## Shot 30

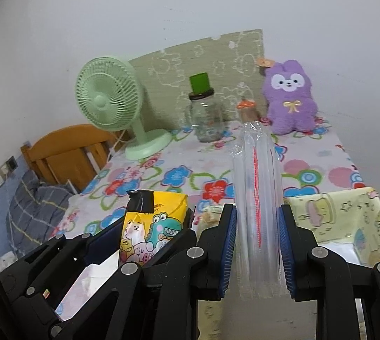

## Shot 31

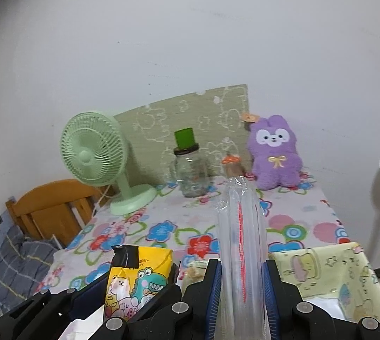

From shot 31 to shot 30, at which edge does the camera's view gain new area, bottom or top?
bottom
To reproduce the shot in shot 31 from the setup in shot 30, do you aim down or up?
up
